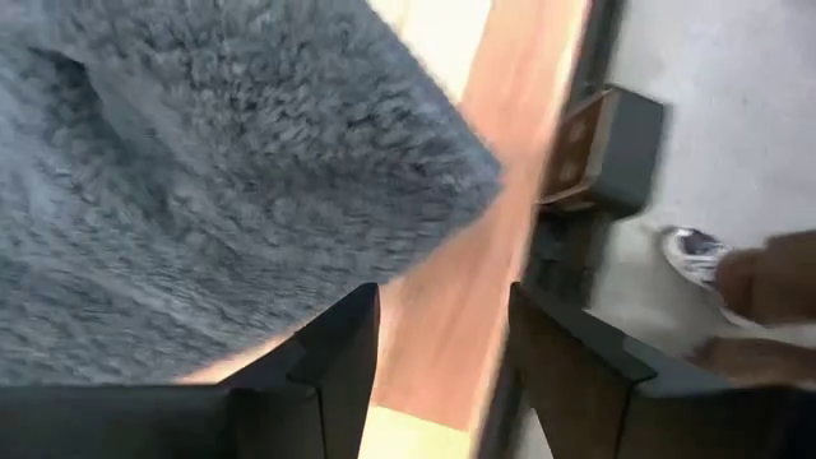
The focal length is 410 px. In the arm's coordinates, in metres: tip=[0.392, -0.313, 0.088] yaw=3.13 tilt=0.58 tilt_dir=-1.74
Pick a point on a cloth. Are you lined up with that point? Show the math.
Cloth: at (208, 228)
Spot straight below the gripper: (419, 314)
Error right in the picture ≈ -0.079 m
Error up in the picture ≈ 0.029 m
Picture right, in the arm's axes = (cos(yaw), sin(yaw)) = (cos(3.13), sin(3.13)) = (-1.000, 0.012)
Picture up, in the arm's axes = (-sin(yaw), cos(yaw)) = (-0.012, -1.000)
Move = error right × picture right + error up × picture up = -0.079 × (-1.000, 0.012) + 0.029 × (-0.012, -1.000) = (0.079, -0.030) m
Target = tip + move = (0.392, -0.313) + (0.079, -0.030) = (0.471, -0.343) m
Length of the move = √(0.079² + (-0.030)²) = 0.085 m
Lined up (within 0.02 m)? 0.085 ≥ 0.02, so no
